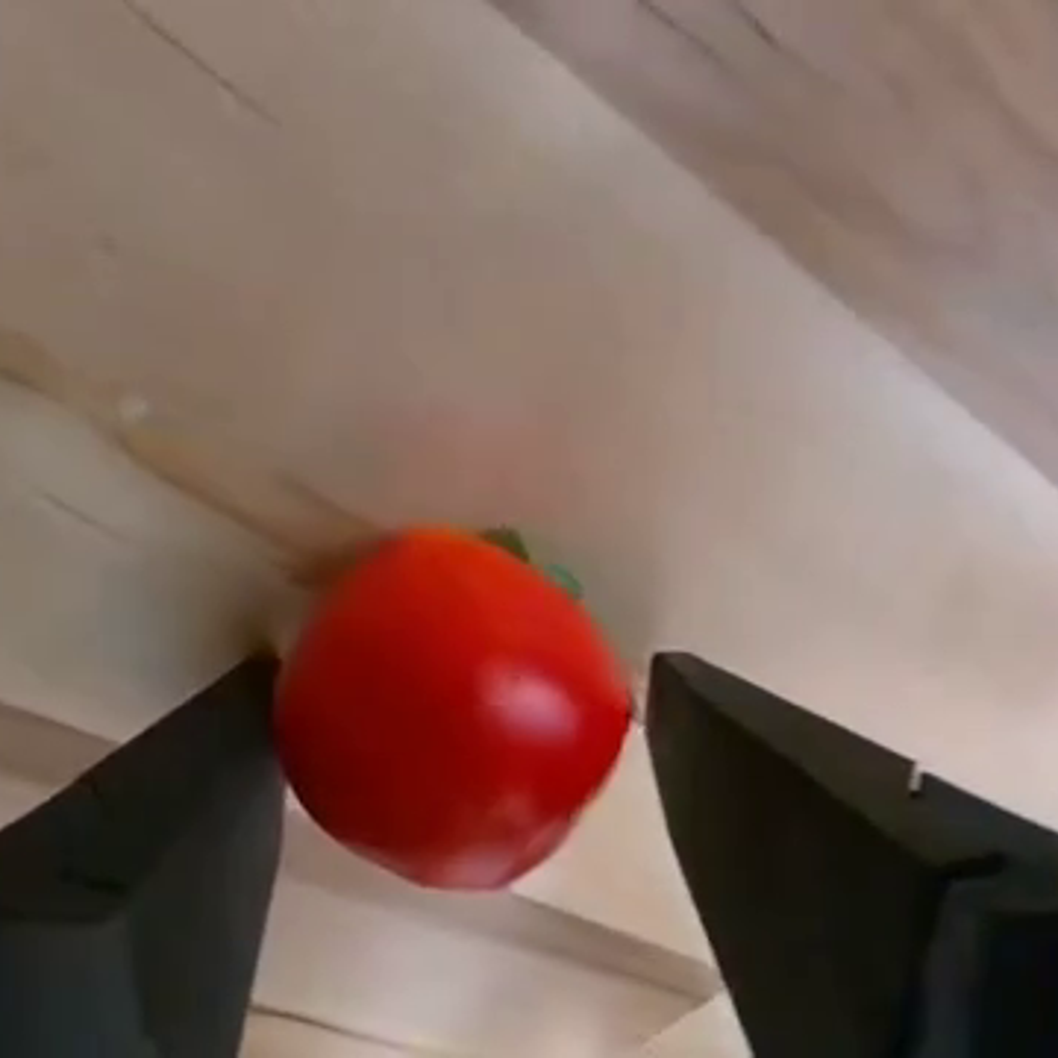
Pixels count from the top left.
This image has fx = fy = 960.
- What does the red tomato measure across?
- 3.2 cm
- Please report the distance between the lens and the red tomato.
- 8.6 cm
